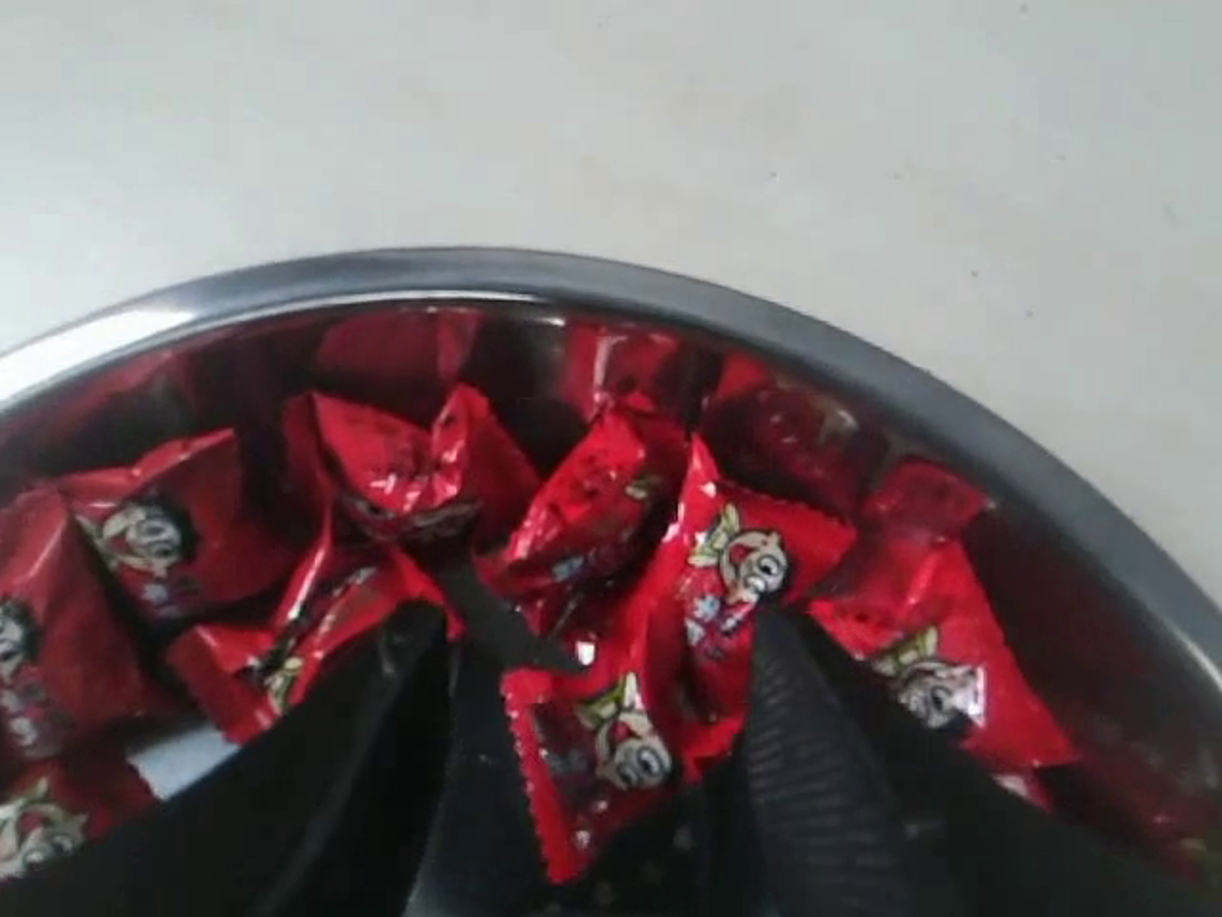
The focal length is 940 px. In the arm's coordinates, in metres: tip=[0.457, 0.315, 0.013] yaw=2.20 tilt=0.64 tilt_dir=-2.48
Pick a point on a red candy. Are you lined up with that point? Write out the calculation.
Red candy: pixel (172, 524)
Spot straight below the gripper: (605, 669)
Offset right in the picture ≈ -0.059 m
Offset up in the picture ≈ 0.018 m
Picture right, in the arm's axes = (cos(yaw), sin(yaw)) = (cos(2.20), sin(2.20)) = (-0.589, 0.808)
Picture up, in the arm's axes = (-sin(yaw), cos(yaw)) = (-0.808, -0.589)
Move = offset right × picture right + offset up × picture up = -0.059 × (-0.589, 0.808) + 0.018 × (-0.808, -0.589) = (0.020, -0.058) m
New position = tip + move = (0.457, 0.315) + (0.020, -0.058) = (0.477, 0.257) m
Length of the move = √(0.020² + (-0.058)²) = 0.061 m
Lined up (within 0.02 m)? 0.061 ≥ 0.02, so no
